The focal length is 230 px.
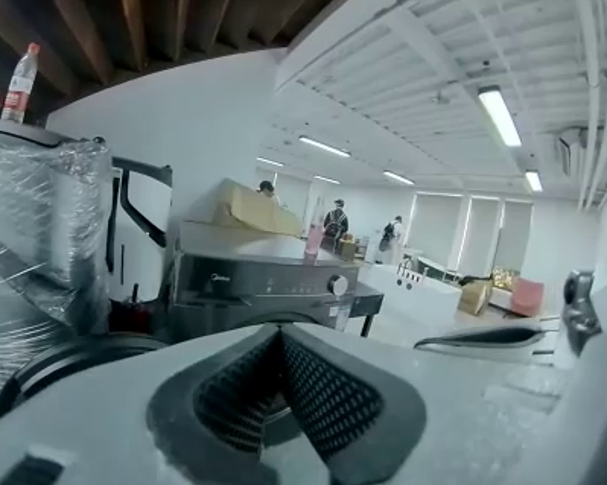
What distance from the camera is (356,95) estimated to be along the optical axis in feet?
8.599

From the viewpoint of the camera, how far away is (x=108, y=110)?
1148 mm

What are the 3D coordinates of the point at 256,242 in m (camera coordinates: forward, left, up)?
(0.836, 0.173, -0.002)

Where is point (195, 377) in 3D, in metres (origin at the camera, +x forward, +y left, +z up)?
(0.067, 0.035, -0.046)

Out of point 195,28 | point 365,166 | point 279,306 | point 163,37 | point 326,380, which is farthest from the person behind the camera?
point 365,166

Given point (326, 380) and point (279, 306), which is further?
point (279, 306)

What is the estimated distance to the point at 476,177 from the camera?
439.0 cm

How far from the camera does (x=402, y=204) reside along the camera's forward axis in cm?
587.8

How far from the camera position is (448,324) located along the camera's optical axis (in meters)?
3.450

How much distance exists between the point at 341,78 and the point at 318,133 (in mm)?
1918

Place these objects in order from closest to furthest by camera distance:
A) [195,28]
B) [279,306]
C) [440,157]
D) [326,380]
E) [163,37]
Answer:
1. [326,380]
2. [279,306]
3. [163,37]
4. [195,28]
5. [440,157]

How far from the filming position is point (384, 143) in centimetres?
403.6

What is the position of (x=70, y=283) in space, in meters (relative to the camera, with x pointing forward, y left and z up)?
(0.423, 0.589, -0.128)

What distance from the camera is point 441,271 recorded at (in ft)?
16.789

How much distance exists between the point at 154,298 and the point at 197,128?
132.4cm

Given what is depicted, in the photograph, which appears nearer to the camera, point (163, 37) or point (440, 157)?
point (163, 37)

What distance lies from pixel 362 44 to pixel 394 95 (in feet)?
3.104

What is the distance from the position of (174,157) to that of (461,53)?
2.620m

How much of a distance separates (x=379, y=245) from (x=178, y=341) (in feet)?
18.763

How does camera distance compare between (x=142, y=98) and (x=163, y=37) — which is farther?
(x=142, y=98)

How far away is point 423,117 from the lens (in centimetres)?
277.2

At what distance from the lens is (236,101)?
1.685 metres

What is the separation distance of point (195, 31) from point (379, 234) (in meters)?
5.679
